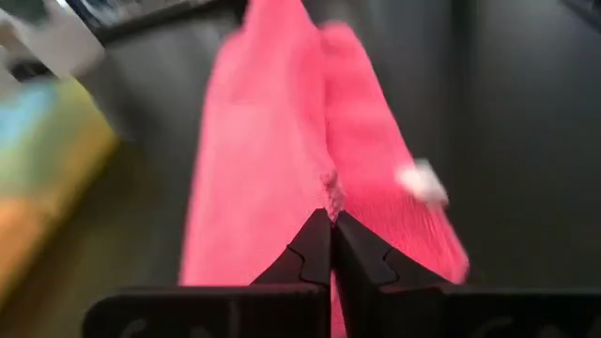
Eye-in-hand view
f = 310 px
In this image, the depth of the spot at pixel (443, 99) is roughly 20.8 centimeters.
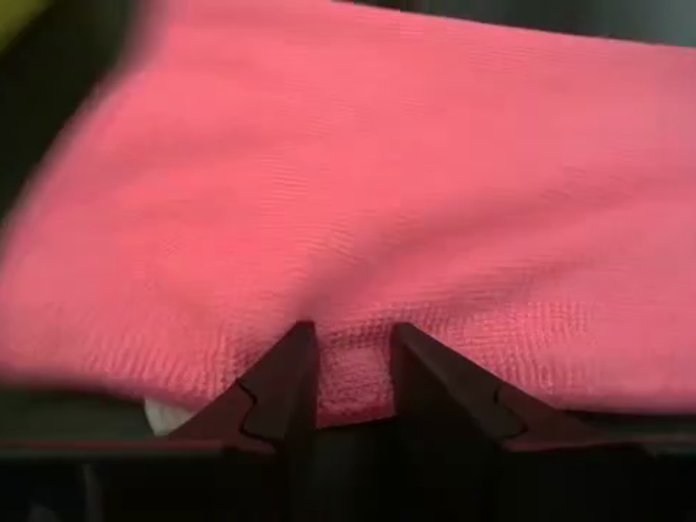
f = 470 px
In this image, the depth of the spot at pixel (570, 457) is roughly 4.7 centimeters.
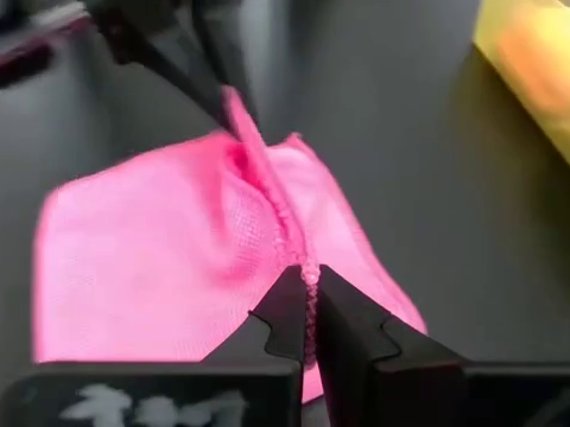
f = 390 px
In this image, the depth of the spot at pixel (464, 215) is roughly 22.7 centimeters.
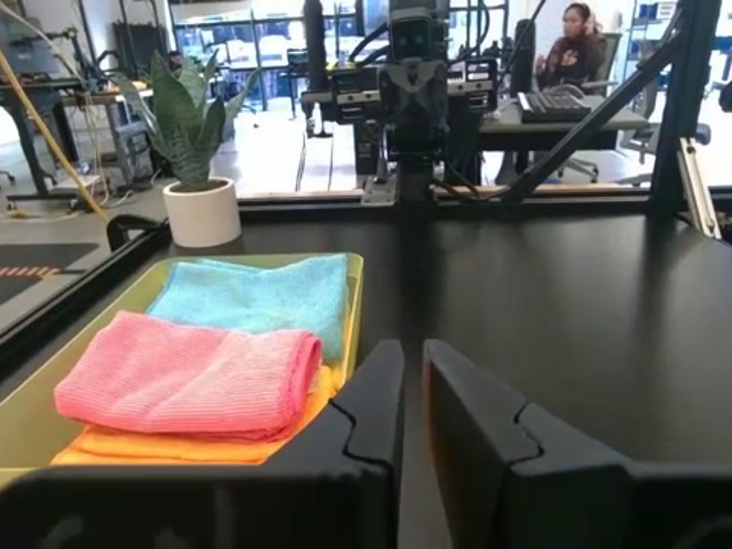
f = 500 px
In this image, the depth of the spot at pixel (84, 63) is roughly 391.1 centimeters.
